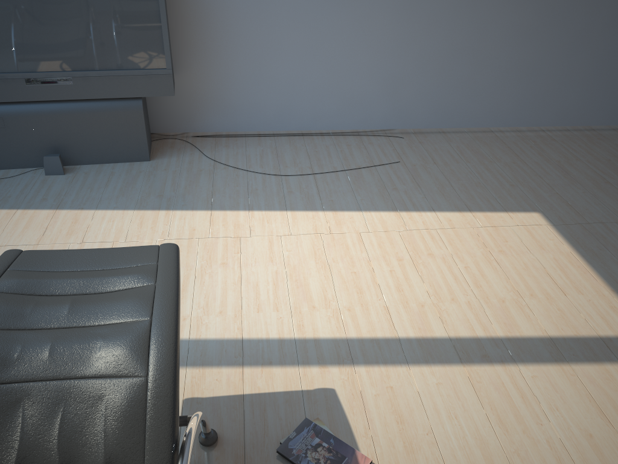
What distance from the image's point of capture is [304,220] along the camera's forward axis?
3.49 m

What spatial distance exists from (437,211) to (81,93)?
8.70ft

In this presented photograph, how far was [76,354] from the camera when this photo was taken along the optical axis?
1526 millimetres

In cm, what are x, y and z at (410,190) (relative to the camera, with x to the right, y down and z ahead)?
(73, -30, 388)

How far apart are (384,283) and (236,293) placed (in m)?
0.81

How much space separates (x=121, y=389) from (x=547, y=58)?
448 cm

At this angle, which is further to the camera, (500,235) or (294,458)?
(500,235)

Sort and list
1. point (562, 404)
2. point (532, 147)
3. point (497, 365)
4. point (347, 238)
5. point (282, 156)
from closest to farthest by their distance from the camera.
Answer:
point (562, 404), point (497, 365), point (347, 238), point (282, 156), point (532, 147)

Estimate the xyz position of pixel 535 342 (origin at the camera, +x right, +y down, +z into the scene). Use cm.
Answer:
(110, 53, 260)

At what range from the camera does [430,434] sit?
7.00 feet

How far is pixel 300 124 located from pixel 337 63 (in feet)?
1.96

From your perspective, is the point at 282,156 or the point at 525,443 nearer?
the point at 525,443

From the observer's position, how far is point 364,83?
452 cm

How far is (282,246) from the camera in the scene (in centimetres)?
323

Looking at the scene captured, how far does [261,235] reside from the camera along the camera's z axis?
3321 millimetres

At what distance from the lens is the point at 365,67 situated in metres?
4.44

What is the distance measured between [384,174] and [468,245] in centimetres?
103

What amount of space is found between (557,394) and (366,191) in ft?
6.38

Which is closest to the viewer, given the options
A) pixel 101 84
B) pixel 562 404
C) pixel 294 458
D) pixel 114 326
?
pixel 114 326

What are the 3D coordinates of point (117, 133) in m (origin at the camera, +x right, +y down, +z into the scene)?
(-1.43, -0.73, 4.00)

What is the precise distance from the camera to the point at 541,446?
2104mm

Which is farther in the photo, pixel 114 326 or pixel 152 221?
pixel 152 221

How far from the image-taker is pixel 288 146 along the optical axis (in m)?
4.48
